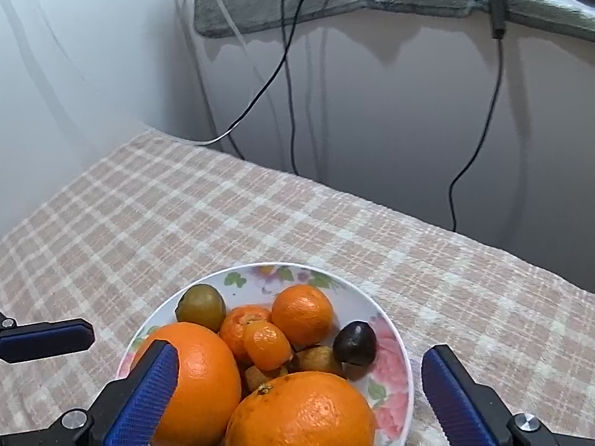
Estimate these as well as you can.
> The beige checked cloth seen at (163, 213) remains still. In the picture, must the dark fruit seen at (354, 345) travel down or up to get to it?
Up.
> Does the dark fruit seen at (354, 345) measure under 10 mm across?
No.
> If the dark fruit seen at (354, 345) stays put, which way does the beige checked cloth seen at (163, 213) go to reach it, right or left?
Right.
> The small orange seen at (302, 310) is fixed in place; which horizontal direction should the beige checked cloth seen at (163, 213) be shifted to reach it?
Right.
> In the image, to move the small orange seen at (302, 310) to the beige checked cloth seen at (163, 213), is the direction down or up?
Up.
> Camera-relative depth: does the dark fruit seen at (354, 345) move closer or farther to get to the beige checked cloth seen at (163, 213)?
Farther.
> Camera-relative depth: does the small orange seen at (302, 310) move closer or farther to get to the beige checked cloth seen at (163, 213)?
Farther.
